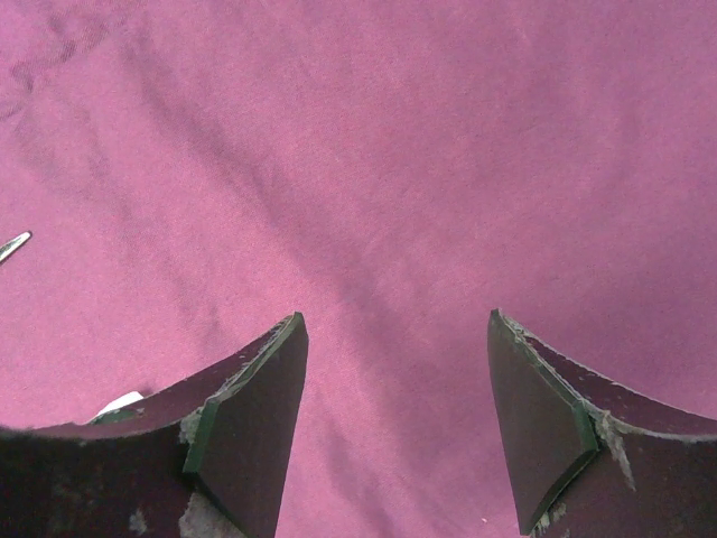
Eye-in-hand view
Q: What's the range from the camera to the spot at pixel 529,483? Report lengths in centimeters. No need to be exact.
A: 10
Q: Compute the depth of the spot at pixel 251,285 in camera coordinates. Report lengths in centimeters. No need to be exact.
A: 21
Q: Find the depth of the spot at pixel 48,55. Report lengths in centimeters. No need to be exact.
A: 21
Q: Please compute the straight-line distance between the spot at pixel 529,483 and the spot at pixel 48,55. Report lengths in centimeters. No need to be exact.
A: 24
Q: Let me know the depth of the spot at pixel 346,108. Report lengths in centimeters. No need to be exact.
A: 20
